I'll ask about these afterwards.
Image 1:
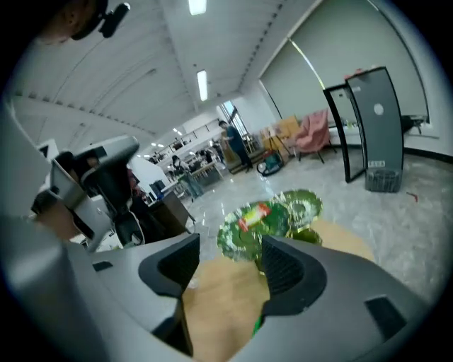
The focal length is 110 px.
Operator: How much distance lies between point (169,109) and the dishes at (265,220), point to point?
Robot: 12.6 feet.
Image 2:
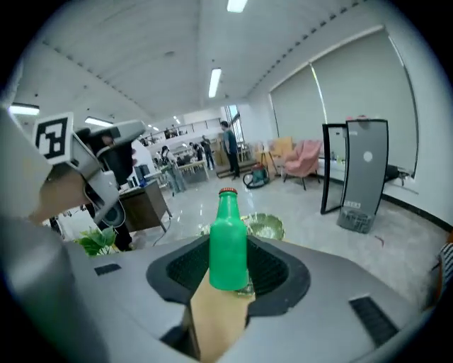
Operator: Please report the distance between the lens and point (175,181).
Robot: 10.7 feet.
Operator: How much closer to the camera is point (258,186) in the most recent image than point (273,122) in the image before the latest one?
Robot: 2.5 feet.
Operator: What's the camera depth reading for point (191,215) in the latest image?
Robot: 6.1 feet.
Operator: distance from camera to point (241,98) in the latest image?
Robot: 11.9 feet.
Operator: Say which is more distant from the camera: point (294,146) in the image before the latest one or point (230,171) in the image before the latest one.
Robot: Point (230,171) in the image before the latest one.
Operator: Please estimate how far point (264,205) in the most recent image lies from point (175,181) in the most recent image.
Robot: 9.2 feet.
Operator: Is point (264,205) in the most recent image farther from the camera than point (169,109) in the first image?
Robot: Nope.
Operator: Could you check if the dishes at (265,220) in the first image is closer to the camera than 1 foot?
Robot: Yep.
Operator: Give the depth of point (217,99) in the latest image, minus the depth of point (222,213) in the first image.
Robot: 5.4 feet.
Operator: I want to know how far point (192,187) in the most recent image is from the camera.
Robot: 11.5 feet.
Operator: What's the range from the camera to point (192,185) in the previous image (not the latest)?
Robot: 11.1 feet.
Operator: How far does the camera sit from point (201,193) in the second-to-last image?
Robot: 11.6 feet.
